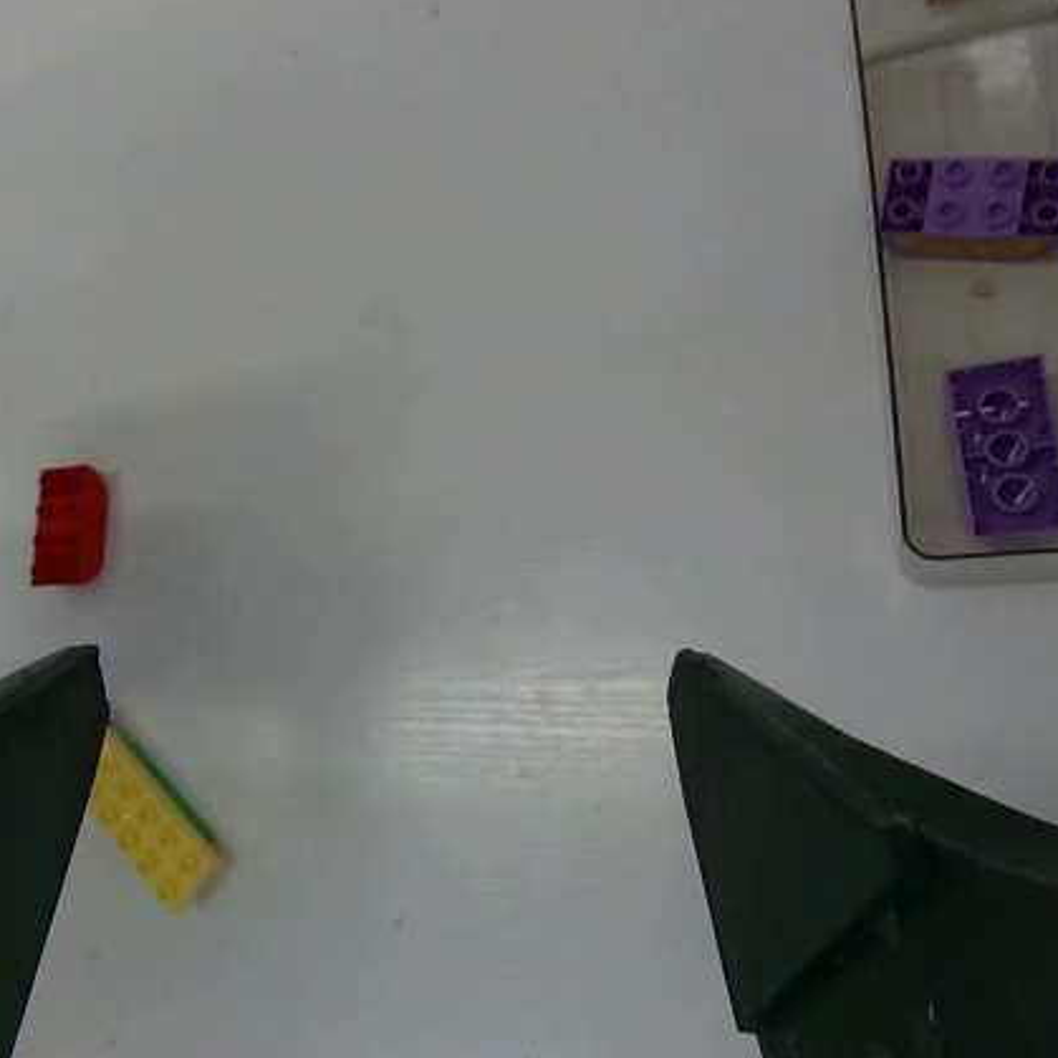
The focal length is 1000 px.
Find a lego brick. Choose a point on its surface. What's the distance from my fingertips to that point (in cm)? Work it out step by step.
Where the fingertips would meet: pixel (382, 676), depth ≈ 14.9 cm
Lego brick: pixel (1001, 415), depth ≈ 35.2 cm
Ahead = object depth − fingertip depth = 35.2 − 14.9 = 20.3 cm
Right of the fingertips ≈ 21.3 cm
Down from the fingertips ≈ -6.7 cm
Straight-line distance = √(ahead² + right² + down²) = √(20.3² + 21.3² + (-6.7)²) = 30.2 cm
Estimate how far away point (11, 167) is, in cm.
60.7
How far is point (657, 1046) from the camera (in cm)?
37.2
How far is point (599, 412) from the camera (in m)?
0.428
